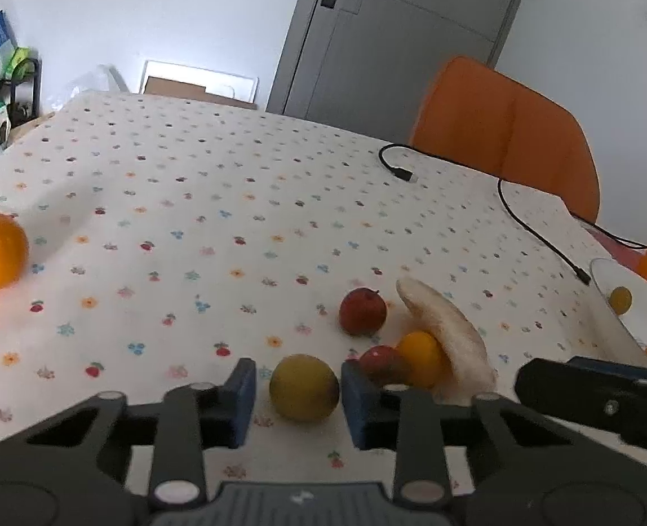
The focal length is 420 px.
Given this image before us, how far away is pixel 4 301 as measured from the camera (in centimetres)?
15.3

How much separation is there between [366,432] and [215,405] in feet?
0.129

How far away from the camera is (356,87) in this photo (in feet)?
5.249

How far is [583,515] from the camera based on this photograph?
0.047 meters

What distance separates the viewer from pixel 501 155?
771 millimetres

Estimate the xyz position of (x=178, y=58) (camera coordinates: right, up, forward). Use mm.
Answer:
(-558, 805, 1438)

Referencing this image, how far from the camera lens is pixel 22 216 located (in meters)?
0.202

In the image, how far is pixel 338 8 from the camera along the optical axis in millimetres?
1404

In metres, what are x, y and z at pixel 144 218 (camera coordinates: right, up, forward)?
(-0.109, 0.028, 0.240)

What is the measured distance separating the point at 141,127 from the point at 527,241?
0.402 meters

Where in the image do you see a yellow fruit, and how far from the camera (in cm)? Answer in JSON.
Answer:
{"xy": [305, 387], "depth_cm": 14.2}

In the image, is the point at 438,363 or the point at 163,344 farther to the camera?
the point at 438,363

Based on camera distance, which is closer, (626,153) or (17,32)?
(626,153)

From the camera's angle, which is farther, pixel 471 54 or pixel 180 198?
pixel 471 54

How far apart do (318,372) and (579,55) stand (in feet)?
4.997

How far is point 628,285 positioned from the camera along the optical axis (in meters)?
0.356

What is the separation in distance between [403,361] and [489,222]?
0.286 m

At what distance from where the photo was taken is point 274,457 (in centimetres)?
14.5
